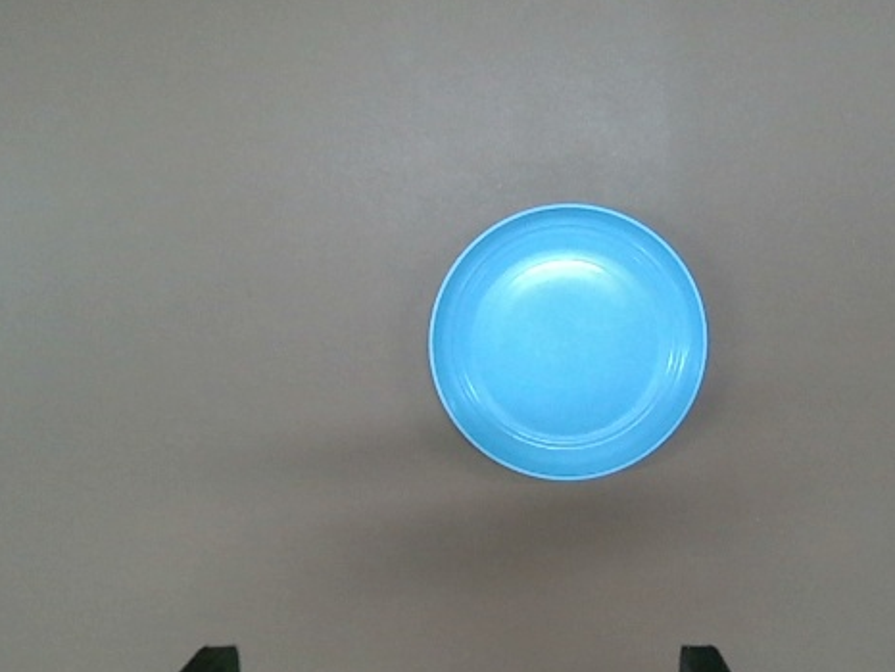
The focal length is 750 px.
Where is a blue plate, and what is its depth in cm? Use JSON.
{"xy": [569, 323], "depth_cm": 54.4}
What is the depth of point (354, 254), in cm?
54.2
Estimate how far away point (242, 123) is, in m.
0.527
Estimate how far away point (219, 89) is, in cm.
52.4
